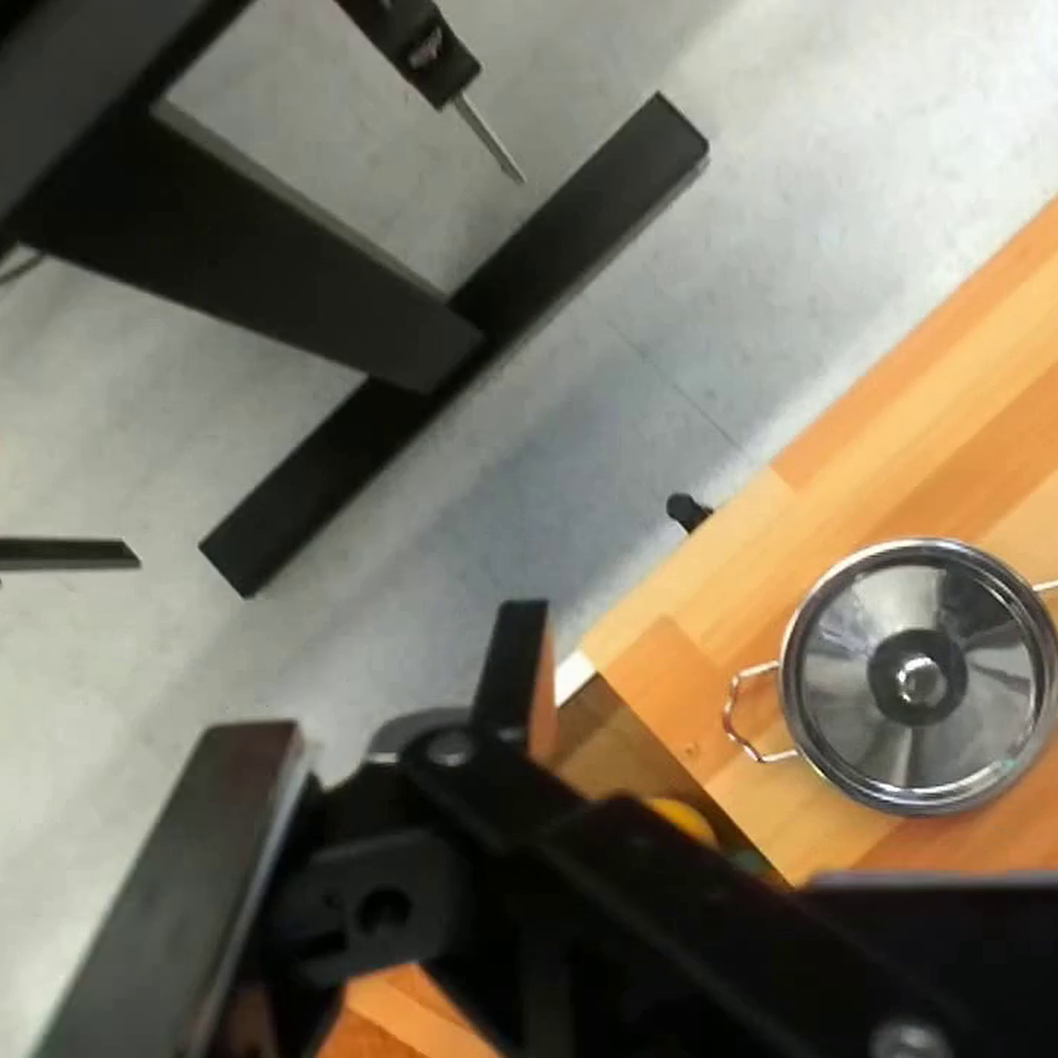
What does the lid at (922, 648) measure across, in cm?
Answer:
10.1 cm.
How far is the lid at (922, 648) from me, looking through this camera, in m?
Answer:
0.404 m.
